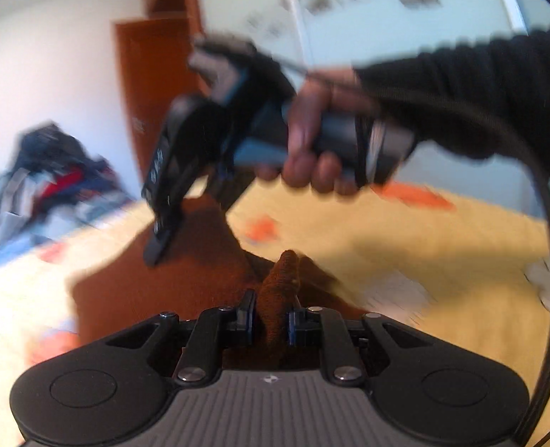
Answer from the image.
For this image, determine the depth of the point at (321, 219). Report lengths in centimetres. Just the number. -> 40.9
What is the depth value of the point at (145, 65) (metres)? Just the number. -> 2.014
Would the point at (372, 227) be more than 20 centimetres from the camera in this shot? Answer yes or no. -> Yes.
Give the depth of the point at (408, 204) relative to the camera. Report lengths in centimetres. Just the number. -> 40.5
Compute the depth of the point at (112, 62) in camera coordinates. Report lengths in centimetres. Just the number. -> 182.3
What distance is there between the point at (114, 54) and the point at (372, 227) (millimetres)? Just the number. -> 2757
